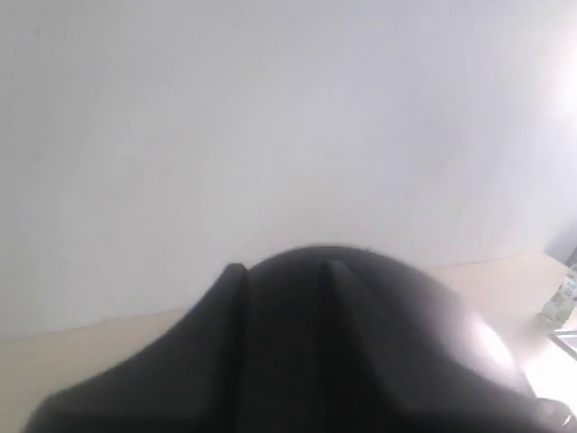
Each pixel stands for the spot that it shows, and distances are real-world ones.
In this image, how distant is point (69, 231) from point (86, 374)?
192 millimetres

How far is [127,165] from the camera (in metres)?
0.583

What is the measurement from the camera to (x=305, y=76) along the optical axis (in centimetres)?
66.3

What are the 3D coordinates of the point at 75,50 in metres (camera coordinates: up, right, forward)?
(0.157, -0.229, 0.484)

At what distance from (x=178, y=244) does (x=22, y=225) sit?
217mm

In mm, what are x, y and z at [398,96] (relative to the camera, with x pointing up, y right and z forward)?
(176, 195, 780)

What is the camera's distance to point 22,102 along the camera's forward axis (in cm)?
47.9

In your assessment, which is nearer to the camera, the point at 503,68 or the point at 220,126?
the point at 220,126

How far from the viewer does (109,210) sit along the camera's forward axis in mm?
600

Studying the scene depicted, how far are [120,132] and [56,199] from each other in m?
0.114

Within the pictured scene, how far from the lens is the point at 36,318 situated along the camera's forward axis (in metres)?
0.619

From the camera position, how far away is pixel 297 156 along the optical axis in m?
0.734

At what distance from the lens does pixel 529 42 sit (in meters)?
0.886

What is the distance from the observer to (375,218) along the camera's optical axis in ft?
3.067

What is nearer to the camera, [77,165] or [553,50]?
[77,165]

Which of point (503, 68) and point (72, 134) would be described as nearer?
point (72, 134)

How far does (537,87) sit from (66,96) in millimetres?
937

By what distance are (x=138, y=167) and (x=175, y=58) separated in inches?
5.95

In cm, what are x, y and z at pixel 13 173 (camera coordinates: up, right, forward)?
(2.6, -31.1, 50.9)

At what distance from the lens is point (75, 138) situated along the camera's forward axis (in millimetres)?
528

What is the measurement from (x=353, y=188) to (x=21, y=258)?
21.69 inches
